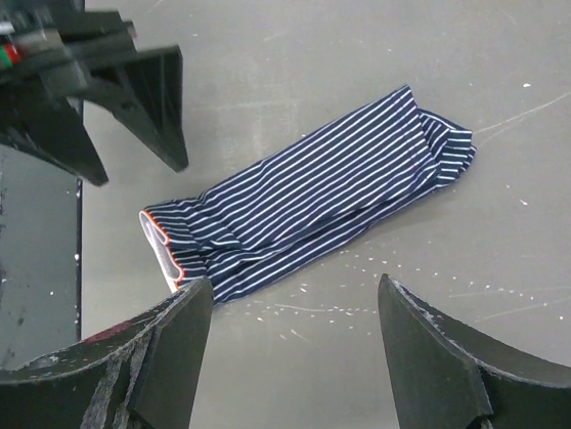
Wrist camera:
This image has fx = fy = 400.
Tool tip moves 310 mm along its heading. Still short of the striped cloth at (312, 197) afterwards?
No

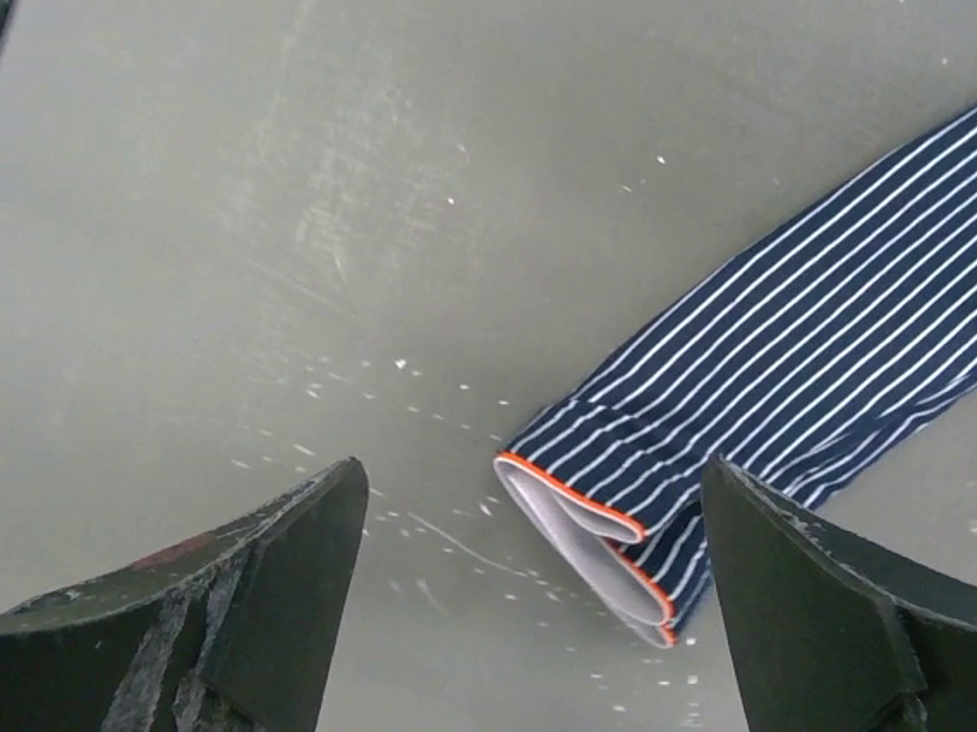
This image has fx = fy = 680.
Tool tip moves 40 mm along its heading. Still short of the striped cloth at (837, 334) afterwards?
Yes

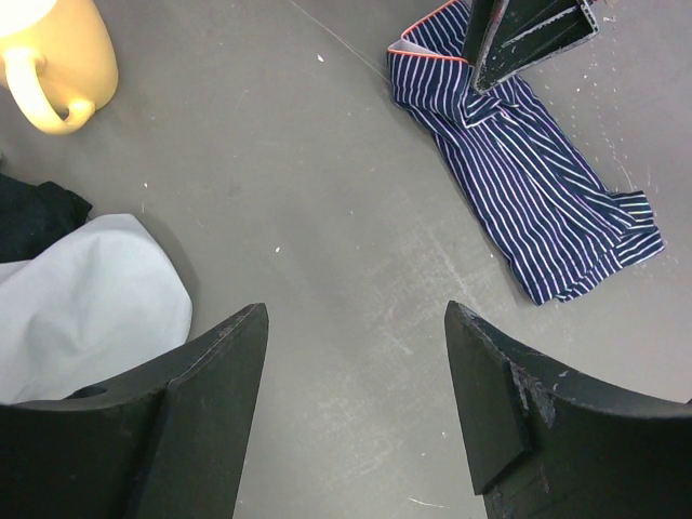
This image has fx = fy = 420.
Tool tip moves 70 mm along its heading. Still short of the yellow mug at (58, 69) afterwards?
Yes

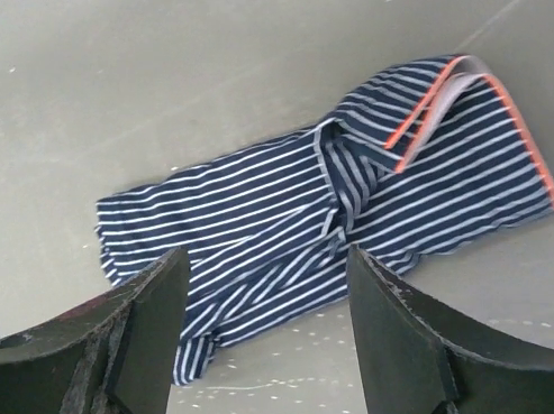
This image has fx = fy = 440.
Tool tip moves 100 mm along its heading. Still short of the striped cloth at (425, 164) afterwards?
No

